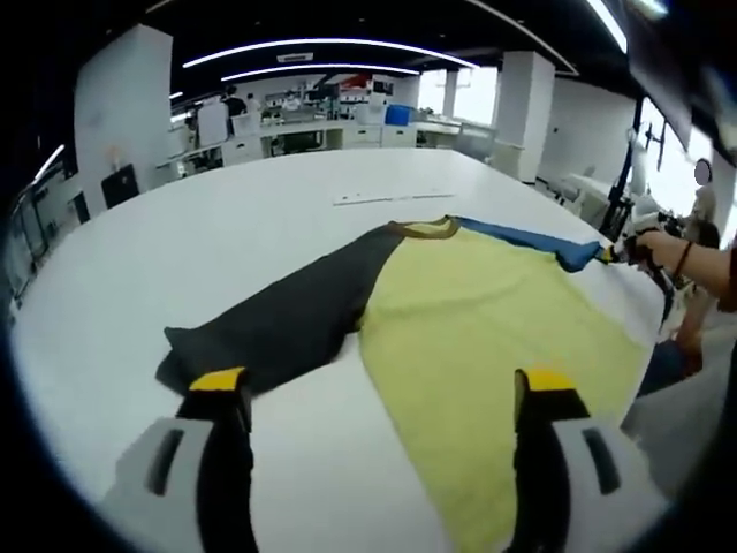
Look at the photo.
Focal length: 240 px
From the camera's point of view, is the dark sleeve at pixel [276, 323] more than 20 cm away?

yep

Which object, point [575, 171] or the garment at pixel [484, 323], has more distance to the camera?

point [575, 171]

Give a pixel on a white table, and its distance along the optical axis in centimetres.

[229, 230], 39.4 cm

